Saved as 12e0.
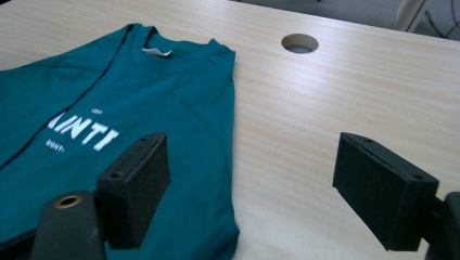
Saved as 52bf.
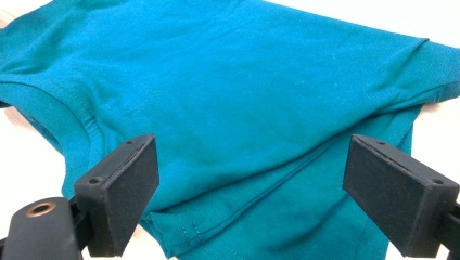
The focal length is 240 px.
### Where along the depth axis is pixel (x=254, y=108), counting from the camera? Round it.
16 centimetres

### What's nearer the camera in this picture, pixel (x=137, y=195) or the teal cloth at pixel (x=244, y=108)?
pixel (x=137, y=195)

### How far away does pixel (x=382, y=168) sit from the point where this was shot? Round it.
7 centimetres

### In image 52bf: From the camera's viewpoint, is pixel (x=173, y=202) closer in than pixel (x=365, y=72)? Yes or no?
yes

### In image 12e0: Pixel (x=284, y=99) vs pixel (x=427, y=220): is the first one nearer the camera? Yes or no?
no

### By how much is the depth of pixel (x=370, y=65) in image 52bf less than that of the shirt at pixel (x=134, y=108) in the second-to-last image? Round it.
8 centimetres

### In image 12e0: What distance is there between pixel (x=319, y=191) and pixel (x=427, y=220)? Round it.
13 centimetres

